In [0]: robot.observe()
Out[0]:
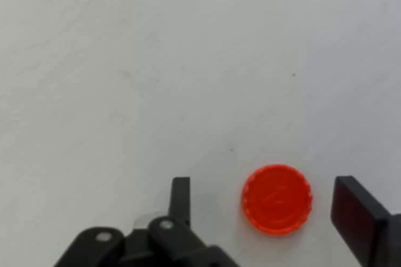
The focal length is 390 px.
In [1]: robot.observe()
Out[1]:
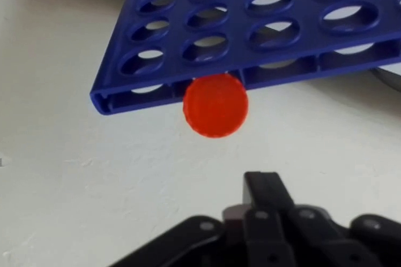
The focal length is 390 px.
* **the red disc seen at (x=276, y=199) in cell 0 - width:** 3.3 centimeters.
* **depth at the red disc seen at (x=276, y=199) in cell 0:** 17.8 centimeters.
